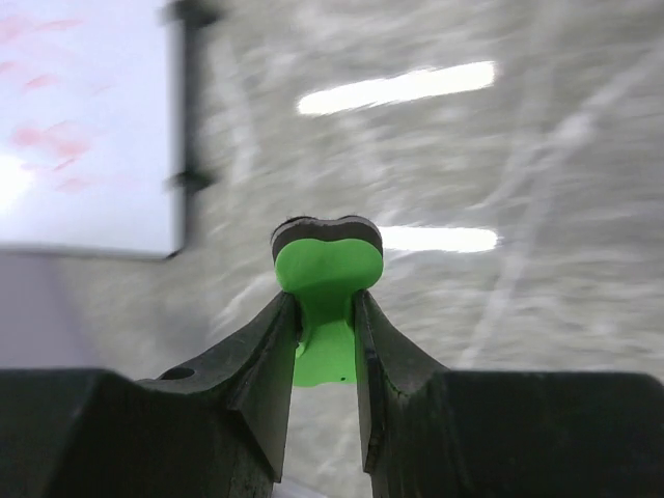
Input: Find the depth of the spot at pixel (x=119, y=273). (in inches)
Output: 22.1 inches
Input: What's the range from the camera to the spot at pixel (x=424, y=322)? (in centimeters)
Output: 34.9 centimeters
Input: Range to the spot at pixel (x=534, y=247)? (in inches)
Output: 11.1 inches
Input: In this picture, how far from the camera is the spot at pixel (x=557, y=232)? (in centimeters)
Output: 27.2 centimeters
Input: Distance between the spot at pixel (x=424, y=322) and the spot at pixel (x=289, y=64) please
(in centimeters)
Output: 23.9 centimeters
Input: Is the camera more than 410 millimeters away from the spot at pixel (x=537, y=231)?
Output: no
